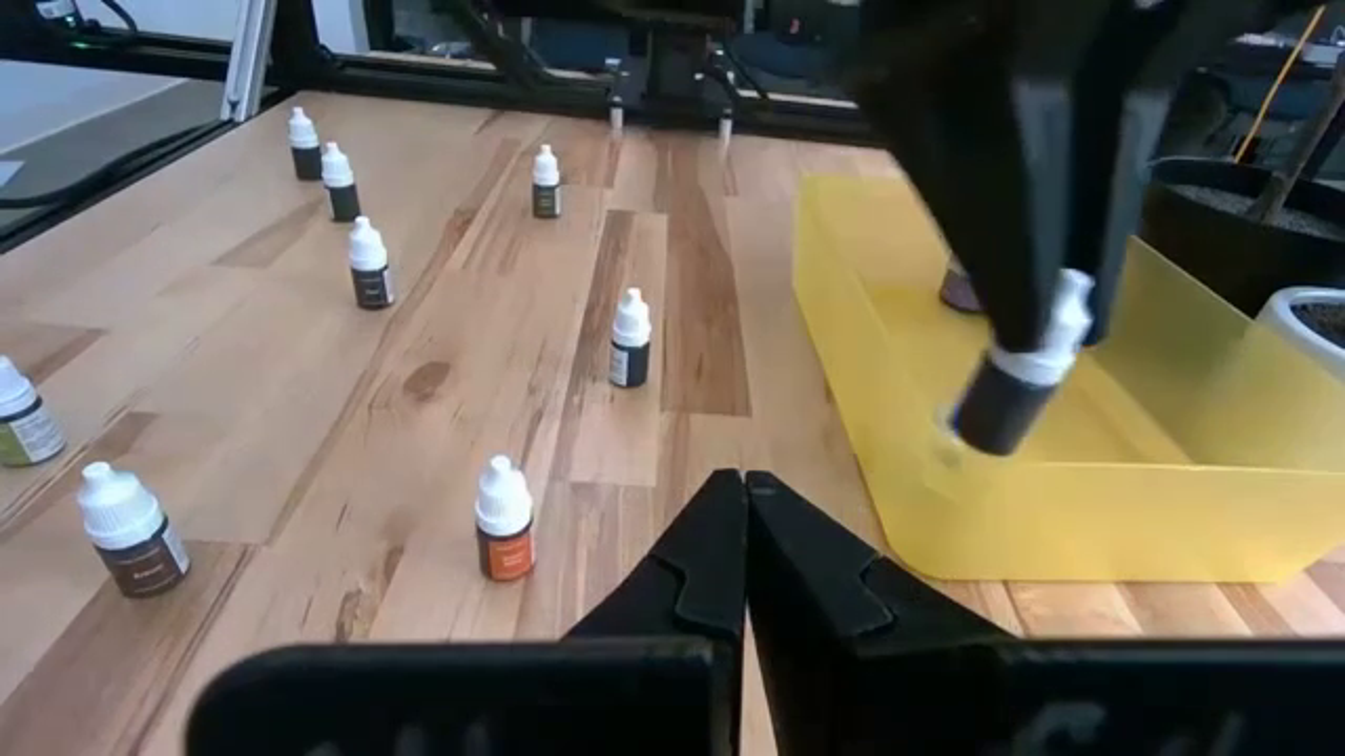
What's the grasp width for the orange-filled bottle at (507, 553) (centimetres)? 1.7 centimetres
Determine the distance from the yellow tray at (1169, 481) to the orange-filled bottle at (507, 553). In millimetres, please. 225 millimetres
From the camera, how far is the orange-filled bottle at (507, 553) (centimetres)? 23.2 centimetres
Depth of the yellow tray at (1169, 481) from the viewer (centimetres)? 22.7 centimetres
